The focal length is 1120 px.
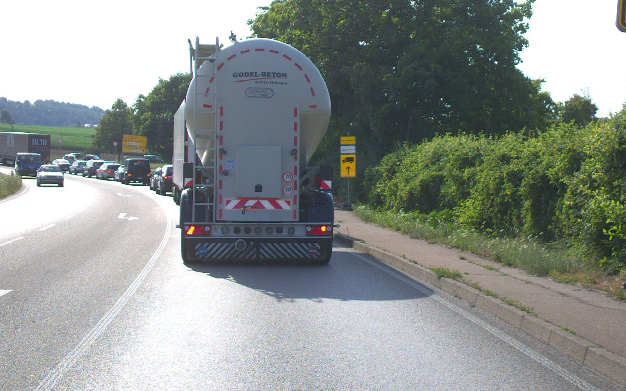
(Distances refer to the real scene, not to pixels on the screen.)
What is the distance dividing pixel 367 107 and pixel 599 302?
37154 millimetres

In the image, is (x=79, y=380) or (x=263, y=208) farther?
(x=263, y=208)

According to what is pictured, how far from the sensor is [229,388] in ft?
26.1

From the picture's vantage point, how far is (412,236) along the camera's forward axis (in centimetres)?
2558

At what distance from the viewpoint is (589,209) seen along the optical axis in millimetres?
17839

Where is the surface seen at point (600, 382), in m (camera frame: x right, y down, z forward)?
(2.17, 1.43, 8.40)

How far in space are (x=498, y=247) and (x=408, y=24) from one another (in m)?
26.9

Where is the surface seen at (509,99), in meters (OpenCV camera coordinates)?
(7.84, -3.64, 44.20)

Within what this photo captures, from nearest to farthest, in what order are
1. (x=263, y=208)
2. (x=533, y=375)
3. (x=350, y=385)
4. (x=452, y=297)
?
1. (x=350, y=385)
2. (x=533, y=375)
3. (x=452, y=297)
4. (x=263, y=208)

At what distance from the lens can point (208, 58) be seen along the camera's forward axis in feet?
59.7

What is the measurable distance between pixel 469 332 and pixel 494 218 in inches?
497

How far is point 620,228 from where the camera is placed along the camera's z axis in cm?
1607

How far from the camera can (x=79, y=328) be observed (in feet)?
35.4

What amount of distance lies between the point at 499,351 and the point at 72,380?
3.77m

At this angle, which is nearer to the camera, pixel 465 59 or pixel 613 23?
pixel 613 23

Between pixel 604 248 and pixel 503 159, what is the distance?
8512mm

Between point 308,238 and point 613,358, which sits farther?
point 308,238

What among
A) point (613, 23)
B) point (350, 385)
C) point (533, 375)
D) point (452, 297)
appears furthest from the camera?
point (452, 297)

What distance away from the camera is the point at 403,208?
1356 inches

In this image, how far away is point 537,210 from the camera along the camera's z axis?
20.7m

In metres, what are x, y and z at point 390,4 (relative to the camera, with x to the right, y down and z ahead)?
(3.23, -7.53, 45.18)

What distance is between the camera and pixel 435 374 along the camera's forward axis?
8566 mm

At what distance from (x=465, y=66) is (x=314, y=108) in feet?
84.7
